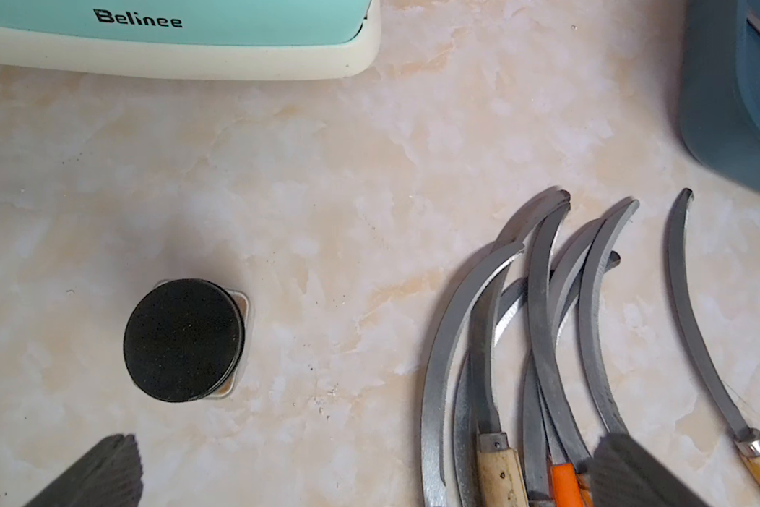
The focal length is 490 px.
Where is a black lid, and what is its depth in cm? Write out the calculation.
Position in the image: (183, 336)
Endpoints: (123, 340), (243, 340)
Size in pixels = 243 − 123 = 120 px
Actual size ≈ 4.2 cm
Distance = focal length × actual size / size in pixels = 490 × 4.2 / 120 = 17.1 cm
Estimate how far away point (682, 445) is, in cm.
32.0
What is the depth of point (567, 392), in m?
0.314
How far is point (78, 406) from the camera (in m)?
0.255
